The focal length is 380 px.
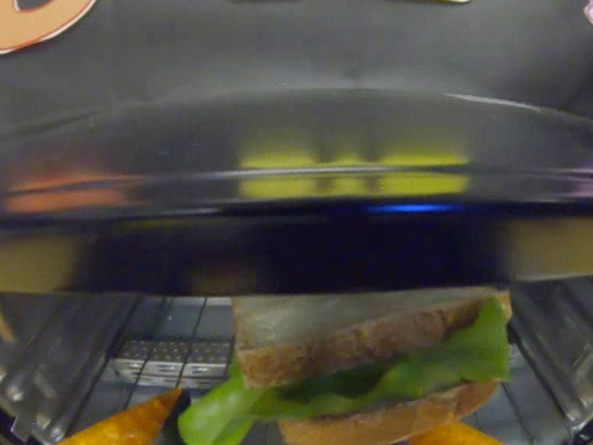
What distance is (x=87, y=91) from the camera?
1.386 ft

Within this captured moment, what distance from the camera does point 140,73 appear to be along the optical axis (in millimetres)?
426

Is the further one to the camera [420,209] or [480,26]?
[480,26]

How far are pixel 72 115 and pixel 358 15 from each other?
1.360 ft

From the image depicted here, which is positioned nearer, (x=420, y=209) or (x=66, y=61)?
(x=420, y=209)

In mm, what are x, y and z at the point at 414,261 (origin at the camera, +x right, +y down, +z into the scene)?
(21, 8, 65)

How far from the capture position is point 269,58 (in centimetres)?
43.6

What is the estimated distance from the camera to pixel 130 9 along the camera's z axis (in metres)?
0.388

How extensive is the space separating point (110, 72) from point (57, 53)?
3.77 inches

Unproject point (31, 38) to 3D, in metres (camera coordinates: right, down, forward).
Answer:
(-0.365, -0.315, 0.372)

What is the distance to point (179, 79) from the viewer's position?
435mm

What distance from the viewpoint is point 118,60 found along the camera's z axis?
0.414 m

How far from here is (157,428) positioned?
0.332 feet

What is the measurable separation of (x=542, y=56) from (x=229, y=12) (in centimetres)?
46.4

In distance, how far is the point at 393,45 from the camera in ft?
1.427

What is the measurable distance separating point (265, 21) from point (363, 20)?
128 mm

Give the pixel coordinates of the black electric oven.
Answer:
(303, 244)

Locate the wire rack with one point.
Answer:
(199,354)
